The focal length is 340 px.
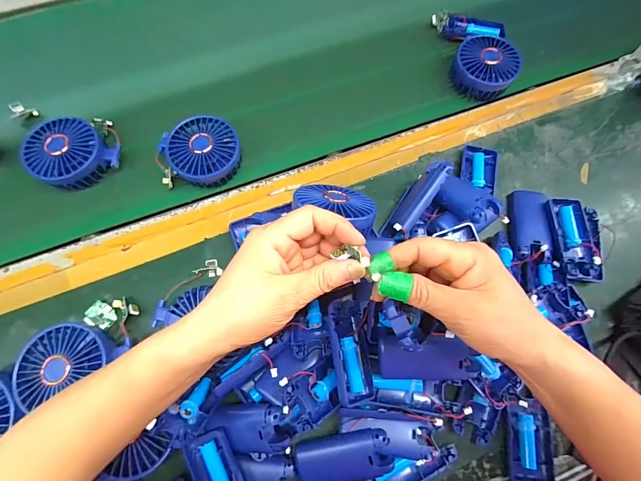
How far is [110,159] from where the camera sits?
42.4cm

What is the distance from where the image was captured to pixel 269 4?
0.52 meters

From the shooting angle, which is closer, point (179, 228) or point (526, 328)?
point (526, 328)

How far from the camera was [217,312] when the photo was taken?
0.23 meters

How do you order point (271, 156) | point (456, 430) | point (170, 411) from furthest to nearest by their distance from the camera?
point (271, 156) > point (456, 430) > point (170, 411)

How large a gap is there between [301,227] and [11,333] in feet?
1.19

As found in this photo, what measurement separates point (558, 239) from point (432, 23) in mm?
362

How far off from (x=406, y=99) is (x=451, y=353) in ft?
1.17

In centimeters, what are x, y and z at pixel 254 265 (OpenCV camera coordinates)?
(-4.5, 1.7, 23.1)

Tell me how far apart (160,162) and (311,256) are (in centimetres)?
25.5

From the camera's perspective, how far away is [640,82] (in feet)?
1.56

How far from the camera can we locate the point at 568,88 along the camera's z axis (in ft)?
1.57

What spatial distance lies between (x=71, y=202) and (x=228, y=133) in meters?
0.21

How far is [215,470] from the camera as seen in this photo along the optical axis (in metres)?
0.32

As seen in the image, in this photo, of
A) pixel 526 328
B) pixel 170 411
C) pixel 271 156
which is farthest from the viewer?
pixel 271 156

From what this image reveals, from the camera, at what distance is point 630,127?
1.527ft

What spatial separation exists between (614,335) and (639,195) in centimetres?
19.5

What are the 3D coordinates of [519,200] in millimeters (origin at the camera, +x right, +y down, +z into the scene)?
(248, -50, 425)

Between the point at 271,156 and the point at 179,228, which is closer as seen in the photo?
the point at 179,228

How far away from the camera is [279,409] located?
0.32 metres

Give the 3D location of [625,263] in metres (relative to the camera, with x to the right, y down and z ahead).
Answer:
(0.370, 0.028, 0.415)

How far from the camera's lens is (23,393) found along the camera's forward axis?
32.6cm

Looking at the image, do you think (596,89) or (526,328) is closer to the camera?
(526,328)
